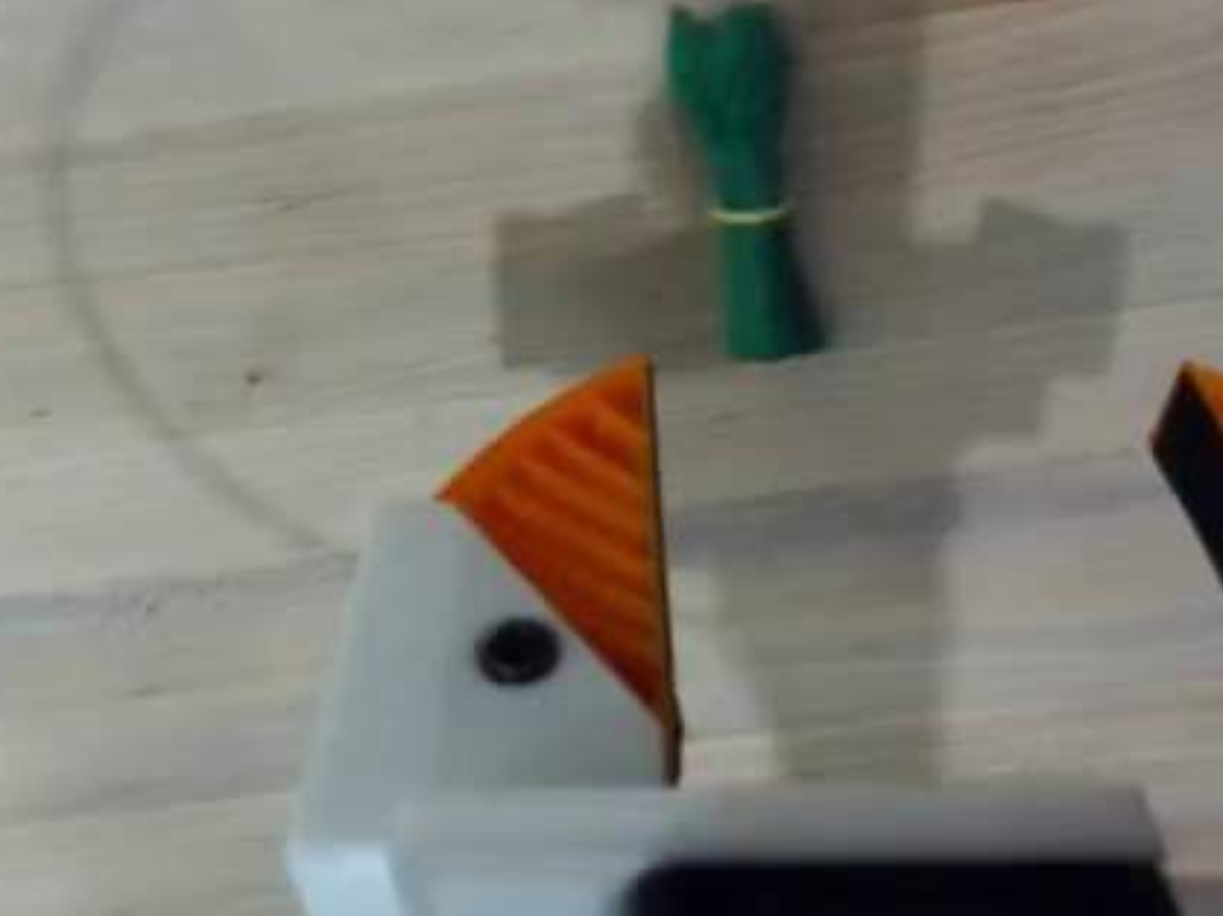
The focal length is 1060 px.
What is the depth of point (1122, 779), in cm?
35.1
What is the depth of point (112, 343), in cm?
31.5
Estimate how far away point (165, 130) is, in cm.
30.4
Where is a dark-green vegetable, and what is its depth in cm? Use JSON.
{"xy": [741, 179], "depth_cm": 29.2}
